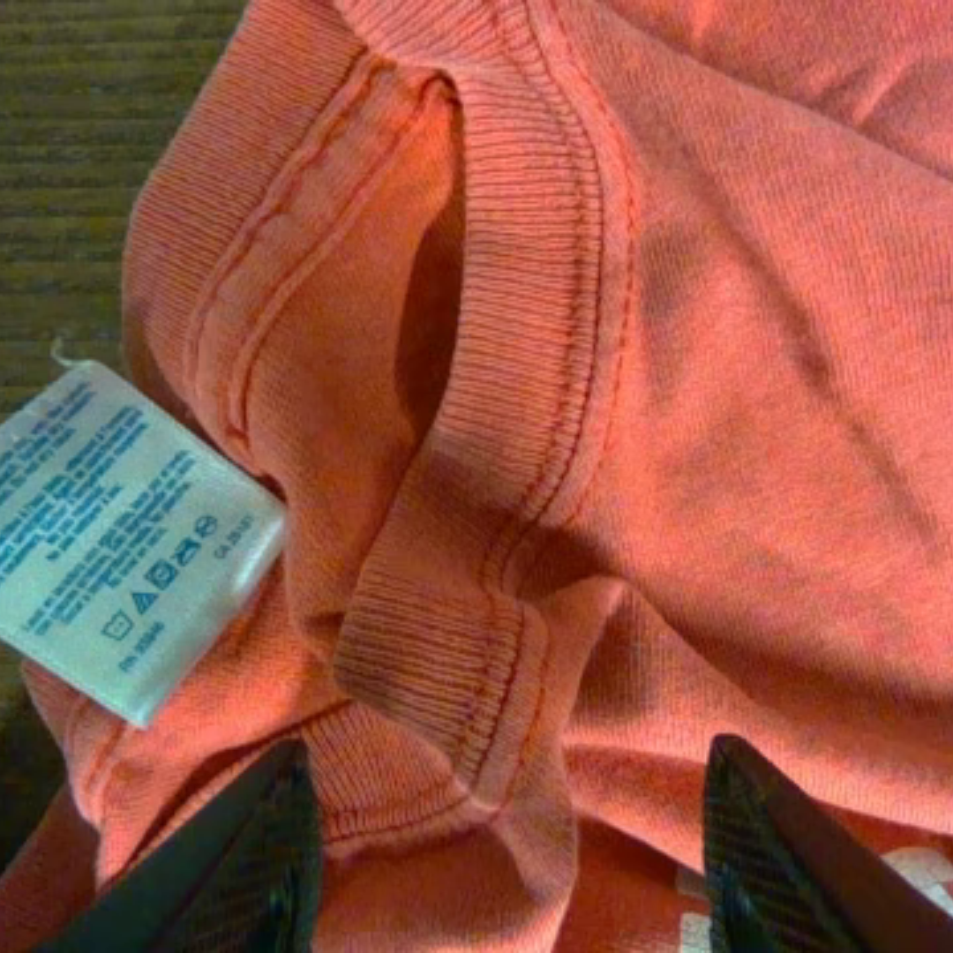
**Question:** Give the distance from the end effector fingertips to the white tag @ (93, 533). [cm]
**Answer:** 6 centimeters

